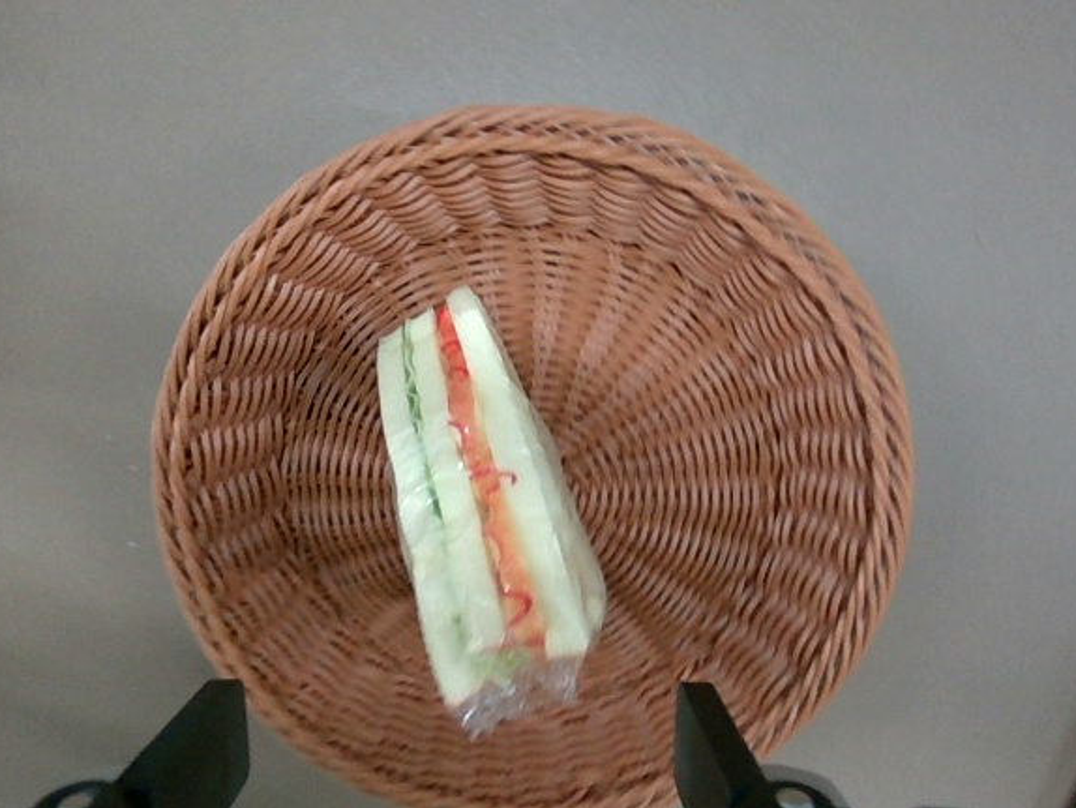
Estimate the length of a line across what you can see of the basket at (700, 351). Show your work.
Physical span ~ 28.8 cm
Opposite edges: (154, 467), (910, 467)
Span in the image = 910 - 154 = 756 px
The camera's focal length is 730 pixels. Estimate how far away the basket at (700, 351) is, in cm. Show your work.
Distance from the camera = focal length * physical span / span in the image = 730 * 28.8 / 756 = 27.8 cm
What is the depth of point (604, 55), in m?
0.289
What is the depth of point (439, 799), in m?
0.316
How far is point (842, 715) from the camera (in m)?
0.363
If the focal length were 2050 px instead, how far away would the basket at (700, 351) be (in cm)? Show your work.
Distance from the camera = focal length * physical span / span in the image = 2050 * 28.8 / 756 = 78.1 cm
